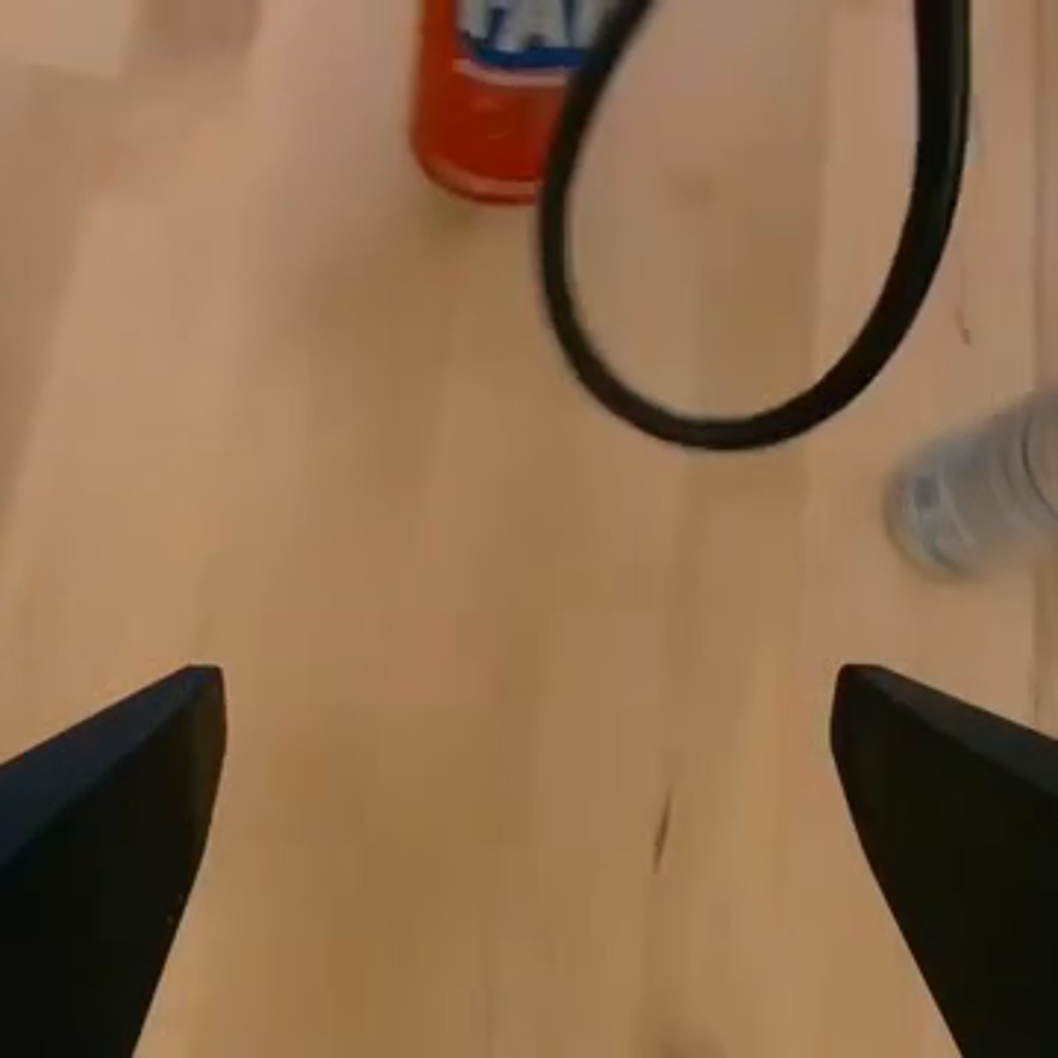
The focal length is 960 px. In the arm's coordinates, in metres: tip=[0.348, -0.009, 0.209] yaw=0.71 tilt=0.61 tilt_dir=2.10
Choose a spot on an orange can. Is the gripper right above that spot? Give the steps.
Orange can: at (477, 101)
Spot straight below the gripper: (383, 756)
Offset right in the picture ≈ 0.023 m
Offset up in the picture ≈ 0.200 m
Picture right, in the arm's axes = (cos(yaw), sin(yaw)) = (cos(0.71), sin(0.71)) = (0.758, 0.652)
Picture up, in the arm's axes = (-sin(yaw), cos(yaw)) = (-0.652, 0.758)
Move = offset right × picture right + offset up × picture up = 0.023 × (0.758, 0.652) + 0.200 × (-0.652, 0.758) = (-0.113, 0.167) m
New position = tip + move = (0.348, -0.009) + (-0.113, 0.167) = (0.235, 0.158) m
Distance to move = √((-0.113)² + 0.167²) = 0.202 m
Lined up (within 0.02 m)? 0.202 ≥ 0.02, so no
